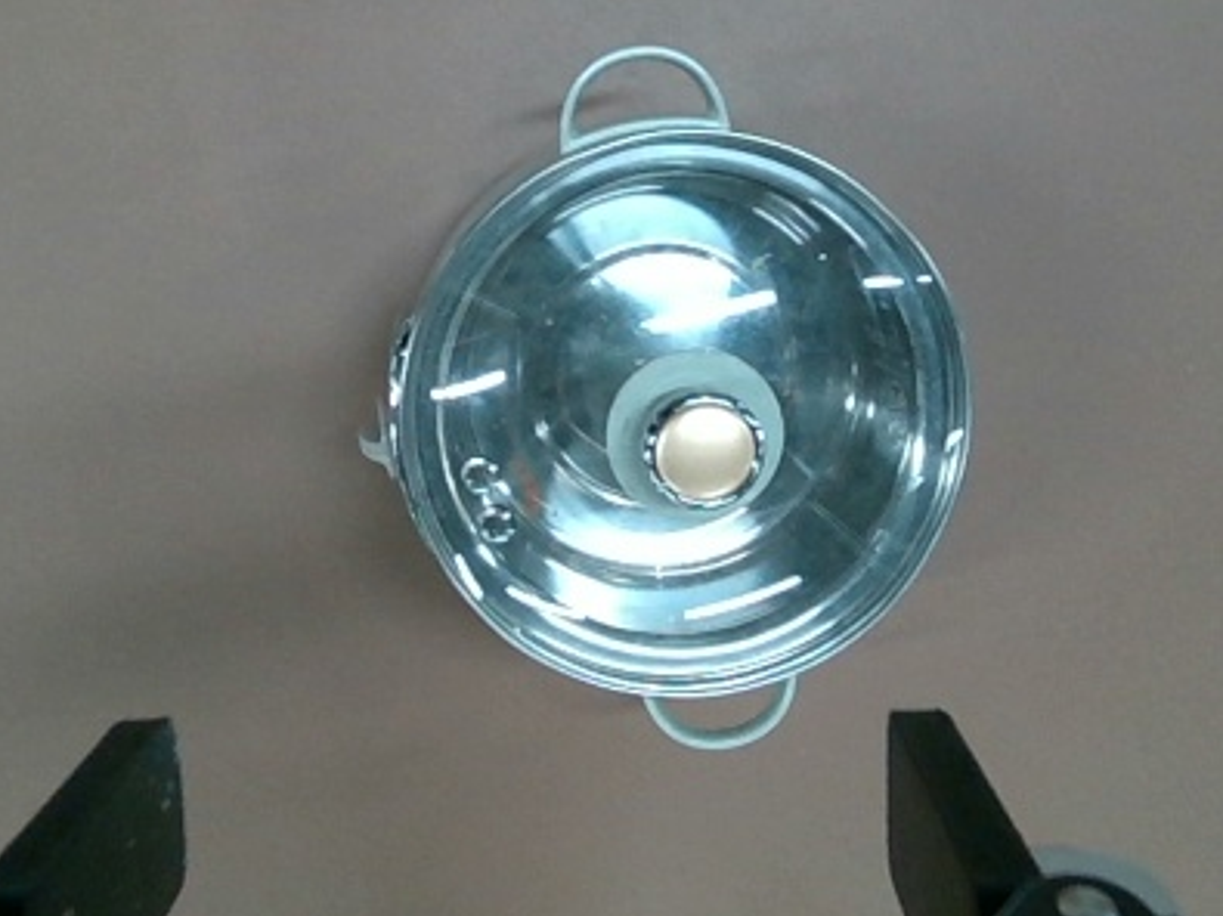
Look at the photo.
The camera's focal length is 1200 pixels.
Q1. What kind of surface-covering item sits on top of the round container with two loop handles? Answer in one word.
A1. Lid

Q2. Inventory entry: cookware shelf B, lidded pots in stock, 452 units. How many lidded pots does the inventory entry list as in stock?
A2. The entry lists 452 units in stock.

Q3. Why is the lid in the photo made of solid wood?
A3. The lid isn't wood; it is clear and see-through.

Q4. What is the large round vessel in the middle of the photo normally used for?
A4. It is normally used for cooking food such as soups or stews.

Q5. What's the lidded pot at pixel (685,437)'s width? I need it in mm.
A5. Somewhere near 243 millimeters.

